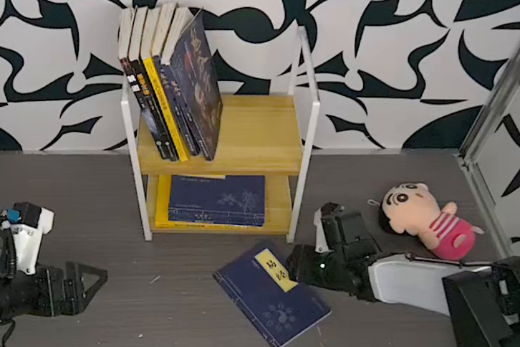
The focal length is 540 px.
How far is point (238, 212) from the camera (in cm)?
104.0
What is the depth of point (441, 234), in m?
1.030
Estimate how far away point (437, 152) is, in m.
1.281
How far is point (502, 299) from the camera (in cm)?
58.5
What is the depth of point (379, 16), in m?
1.039
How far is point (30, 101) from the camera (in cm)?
119.4
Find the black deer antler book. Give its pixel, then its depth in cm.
(157, 113), 86.0 cm
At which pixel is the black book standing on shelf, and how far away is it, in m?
(129, 66), 0.800 m
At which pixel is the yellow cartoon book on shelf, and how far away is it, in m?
(163, 218), 1.063 m
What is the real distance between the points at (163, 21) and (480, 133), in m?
0.795
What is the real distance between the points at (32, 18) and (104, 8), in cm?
14.7
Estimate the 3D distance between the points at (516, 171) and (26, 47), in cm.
102.9
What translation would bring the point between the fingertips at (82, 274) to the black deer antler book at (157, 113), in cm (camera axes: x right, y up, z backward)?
10.6, 24.7, -6.6
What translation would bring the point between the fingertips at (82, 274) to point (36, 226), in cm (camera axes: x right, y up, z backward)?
-4.5, 7.4, 7.6
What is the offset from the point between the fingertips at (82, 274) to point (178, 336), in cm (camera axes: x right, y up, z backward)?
13.8, -13.1, -17.3
